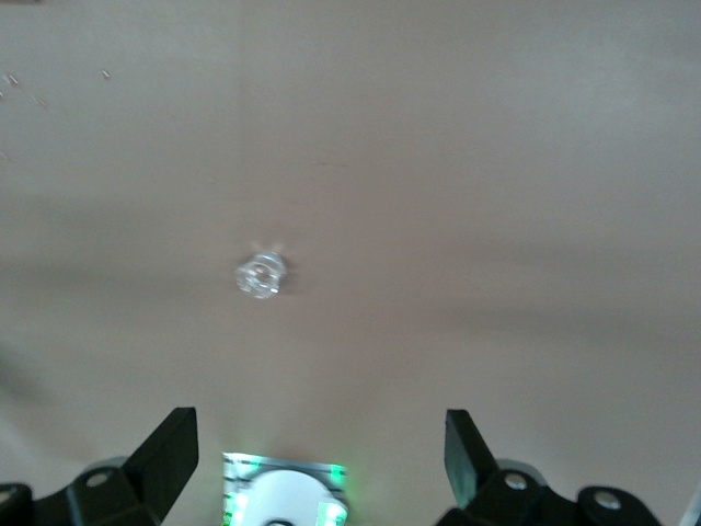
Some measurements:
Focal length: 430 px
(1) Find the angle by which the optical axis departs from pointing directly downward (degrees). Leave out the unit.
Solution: 19
